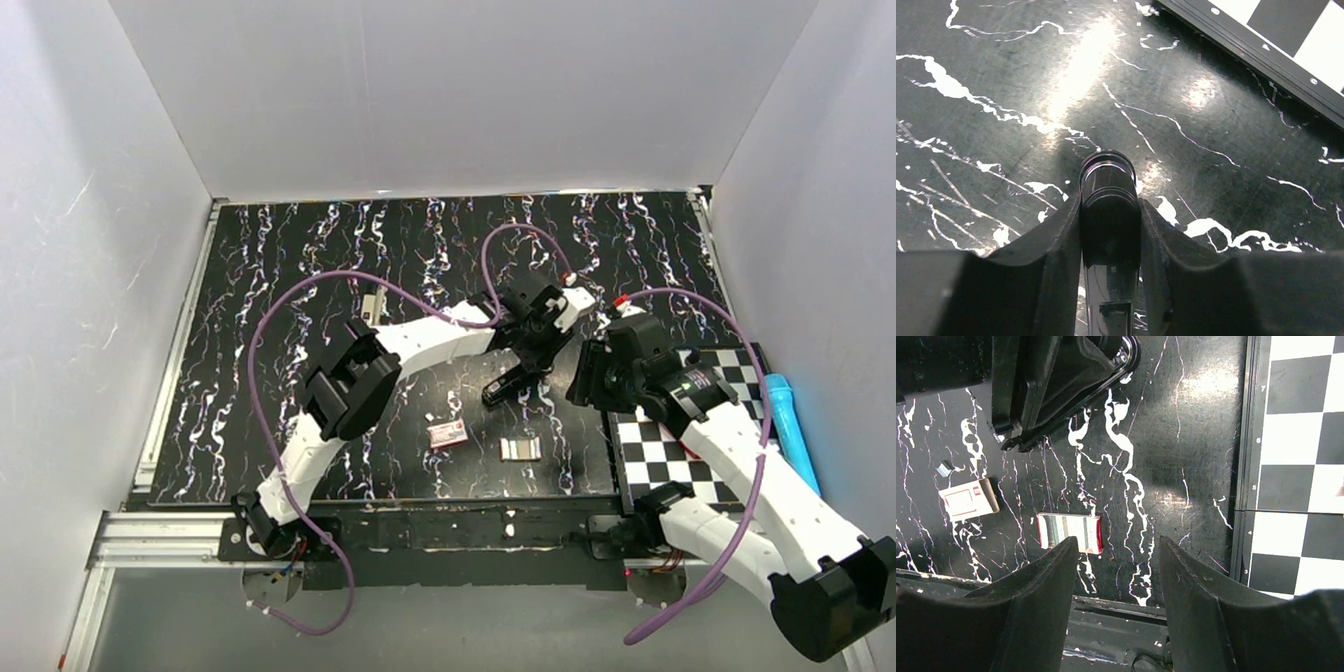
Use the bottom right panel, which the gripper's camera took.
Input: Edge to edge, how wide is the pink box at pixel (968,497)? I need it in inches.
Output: about 1.6 in
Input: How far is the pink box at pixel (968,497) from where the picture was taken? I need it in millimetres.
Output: about 309 mm
